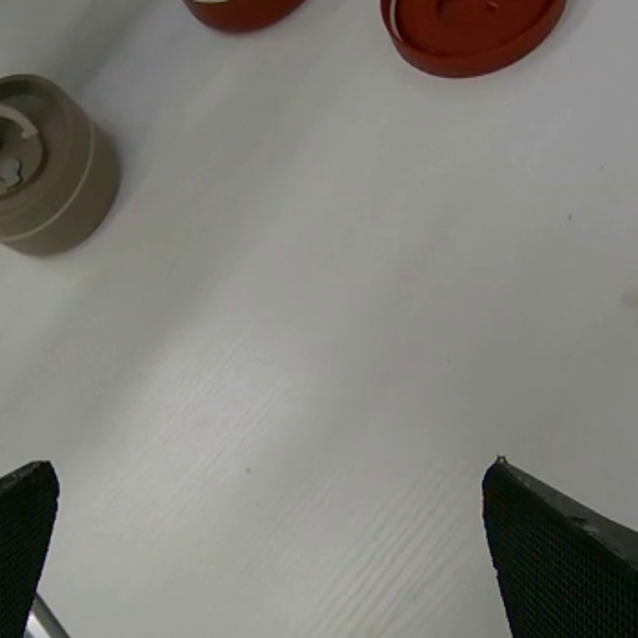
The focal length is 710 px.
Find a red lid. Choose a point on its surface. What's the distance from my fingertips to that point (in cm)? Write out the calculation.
Where the fingertips would meet: at (264, 474), depth ≈ 14.9 cm
Red lid: at (470, 0), depth ≈ 45.4 cm
Ahead = object depth - fingertip depth = 45.4 - 14.9 = 30.5 cm
Right of the fingertips ≈ 12.5 cm
Down from the fingertips ≈ -26.3 cm
Straight-line distance = √(ahead² + right² + down²) = √(30.5² + 12.5² + (-26.3)²) = 42.2 cm
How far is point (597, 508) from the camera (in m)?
0.358
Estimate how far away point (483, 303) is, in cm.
40.6
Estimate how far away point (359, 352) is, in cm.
42.5
